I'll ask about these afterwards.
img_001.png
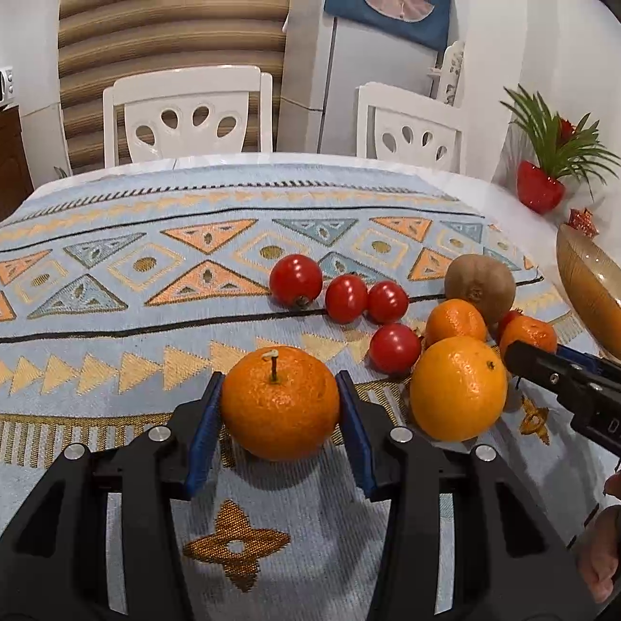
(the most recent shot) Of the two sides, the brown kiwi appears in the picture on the right.
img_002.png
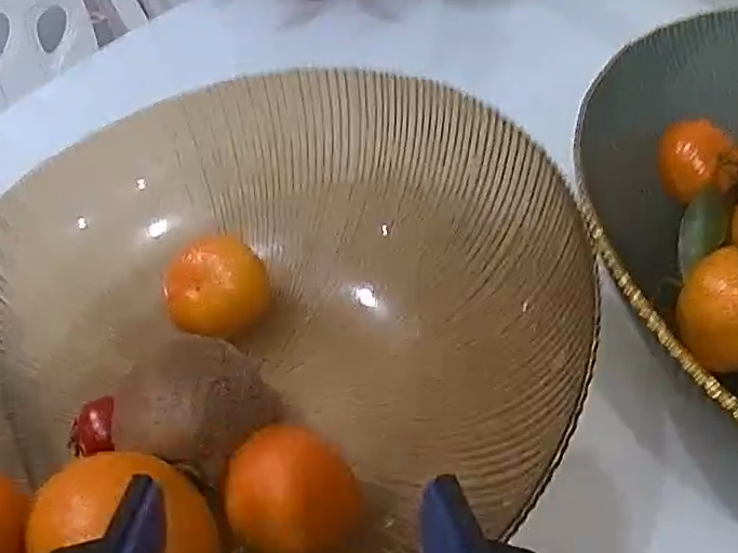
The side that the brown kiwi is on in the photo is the left.
